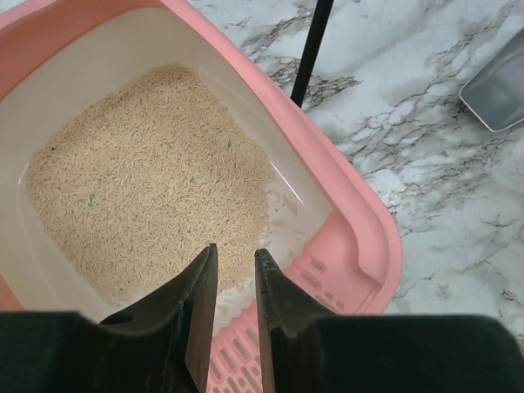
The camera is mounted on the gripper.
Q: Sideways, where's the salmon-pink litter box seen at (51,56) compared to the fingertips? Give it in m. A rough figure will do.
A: 0.17 meters left
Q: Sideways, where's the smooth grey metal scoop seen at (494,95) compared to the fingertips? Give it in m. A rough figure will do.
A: 0.26 meters right
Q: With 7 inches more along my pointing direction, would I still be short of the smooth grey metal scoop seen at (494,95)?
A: yes
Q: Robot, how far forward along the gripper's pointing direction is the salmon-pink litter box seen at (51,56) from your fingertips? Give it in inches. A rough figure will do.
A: 9 inches
